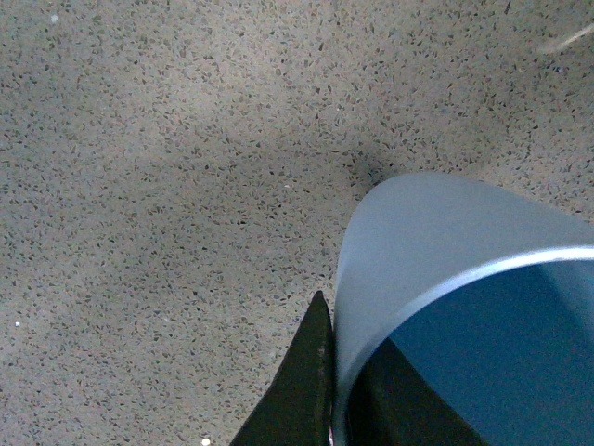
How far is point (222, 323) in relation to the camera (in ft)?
0.67

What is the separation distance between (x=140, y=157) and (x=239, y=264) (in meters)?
0.08

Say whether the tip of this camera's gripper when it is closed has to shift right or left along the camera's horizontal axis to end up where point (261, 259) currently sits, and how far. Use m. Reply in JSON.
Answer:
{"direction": "left", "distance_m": 0.028}

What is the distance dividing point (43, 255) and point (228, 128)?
130 millimetres

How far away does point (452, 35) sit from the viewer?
0.594 ft

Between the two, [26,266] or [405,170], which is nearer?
[405,170]

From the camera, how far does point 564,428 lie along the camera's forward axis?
0.10 metres

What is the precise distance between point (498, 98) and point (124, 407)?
263mm

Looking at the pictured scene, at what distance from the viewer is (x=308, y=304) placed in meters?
0.20

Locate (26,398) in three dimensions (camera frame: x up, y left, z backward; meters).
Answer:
(-0.101, 0.161, -0.219)

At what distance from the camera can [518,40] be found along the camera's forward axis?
0.586 ft

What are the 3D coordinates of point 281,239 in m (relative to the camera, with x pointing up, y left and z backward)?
(-0.006, 0.008, -0.197)

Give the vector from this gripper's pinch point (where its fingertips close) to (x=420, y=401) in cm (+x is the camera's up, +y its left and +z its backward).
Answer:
(-0.8, -1.2, 3.9)

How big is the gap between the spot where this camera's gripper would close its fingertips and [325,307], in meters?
0.01

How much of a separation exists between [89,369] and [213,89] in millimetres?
174

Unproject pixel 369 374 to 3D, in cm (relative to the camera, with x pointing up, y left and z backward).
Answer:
(-2.7, -1.4, -6.9)

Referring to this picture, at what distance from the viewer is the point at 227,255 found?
20.1 cm

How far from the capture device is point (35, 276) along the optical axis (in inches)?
8.36

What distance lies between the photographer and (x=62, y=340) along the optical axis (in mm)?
214

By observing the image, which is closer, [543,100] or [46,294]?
[543,100]

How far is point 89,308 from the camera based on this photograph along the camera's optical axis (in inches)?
8.29

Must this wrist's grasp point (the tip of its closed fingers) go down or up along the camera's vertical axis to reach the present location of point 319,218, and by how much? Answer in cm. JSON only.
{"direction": "up", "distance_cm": 2.6}

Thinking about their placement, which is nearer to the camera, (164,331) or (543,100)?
(543,100)

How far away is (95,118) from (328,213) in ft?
0.45

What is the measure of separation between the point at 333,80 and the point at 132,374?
19.7cm
